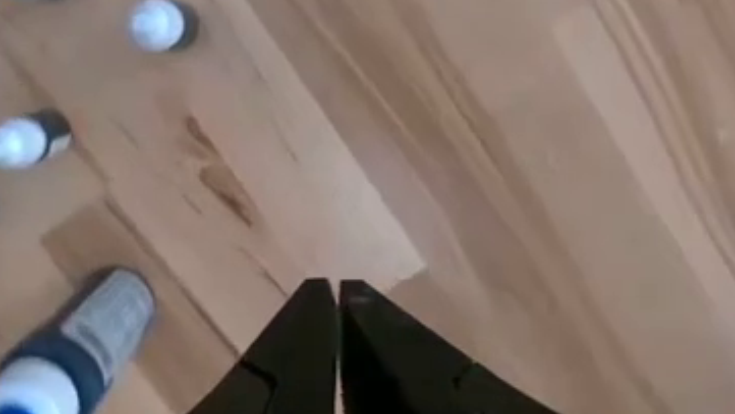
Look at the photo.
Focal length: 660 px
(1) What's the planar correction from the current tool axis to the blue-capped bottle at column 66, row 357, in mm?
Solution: You'd move 80 mm to the left and 71 mm down.
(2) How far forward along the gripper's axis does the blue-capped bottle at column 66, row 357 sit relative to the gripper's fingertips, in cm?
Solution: About 8.6 cm, forward only.
